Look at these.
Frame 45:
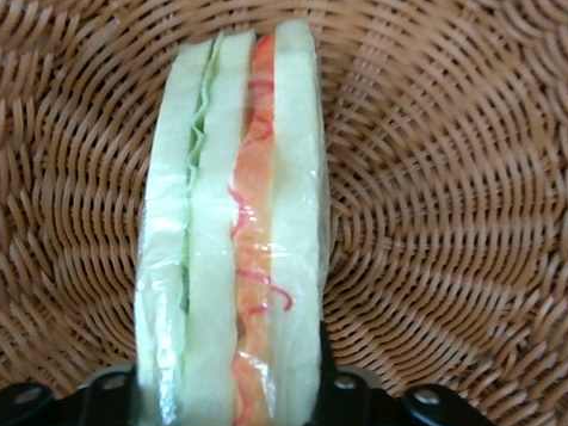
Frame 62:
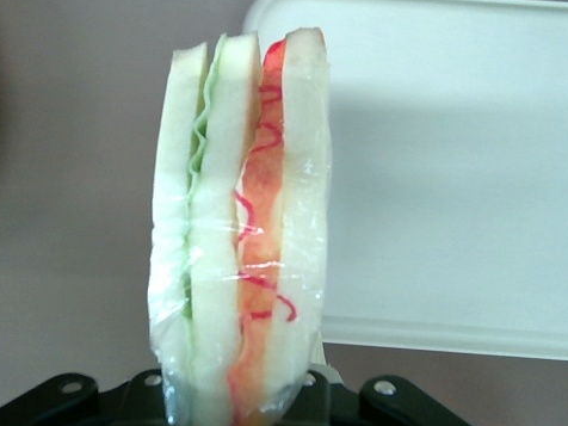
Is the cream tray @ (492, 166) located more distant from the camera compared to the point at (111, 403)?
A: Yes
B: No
A
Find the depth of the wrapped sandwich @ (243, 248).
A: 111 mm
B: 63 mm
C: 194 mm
A
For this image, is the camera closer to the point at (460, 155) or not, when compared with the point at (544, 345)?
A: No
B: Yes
B
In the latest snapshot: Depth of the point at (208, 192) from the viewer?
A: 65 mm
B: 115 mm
B
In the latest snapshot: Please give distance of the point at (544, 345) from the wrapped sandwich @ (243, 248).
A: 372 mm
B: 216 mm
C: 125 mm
A
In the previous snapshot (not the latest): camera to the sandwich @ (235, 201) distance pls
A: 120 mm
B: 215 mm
A
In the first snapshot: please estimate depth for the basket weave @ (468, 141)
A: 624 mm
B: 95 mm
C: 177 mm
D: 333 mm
C
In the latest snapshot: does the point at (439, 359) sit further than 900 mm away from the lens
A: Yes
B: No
B
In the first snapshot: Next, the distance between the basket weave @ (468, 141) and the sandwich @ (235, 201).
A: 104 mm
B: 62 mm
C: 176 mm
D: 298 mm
A
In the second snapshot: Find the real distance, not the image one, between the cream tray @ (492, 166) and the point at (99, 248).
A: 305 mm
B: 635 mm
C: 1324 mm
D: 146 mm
A
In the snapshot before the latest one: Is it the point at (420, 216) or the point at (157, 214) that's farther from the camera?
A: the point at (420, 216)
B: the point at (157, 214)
A
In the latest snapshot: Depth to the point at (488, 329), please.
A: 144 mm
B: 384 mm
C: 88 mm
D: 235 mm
B
